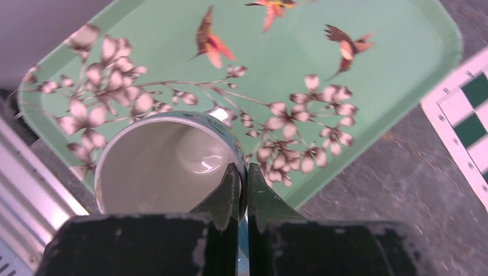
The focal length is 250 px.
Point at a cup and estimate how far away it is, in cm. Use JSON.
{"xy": [167, 157], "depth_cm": 17.7}
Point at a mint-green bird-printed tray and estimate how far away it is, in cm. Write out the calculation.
Position in the image: (309, 72)
Endpoints: (19, 103), (417, 103)
Apparent span = 417 − 19 = 398 px
Physical span ≈ 44.8 cm
Distance = focal length × physical span ÷ apparent span = 250 × 44.8 ÷ 398 = 28.1 cm
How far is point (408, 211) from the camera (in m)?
0.317
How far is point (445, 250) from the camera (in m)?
0.323
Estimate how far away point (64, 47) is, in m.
0.266
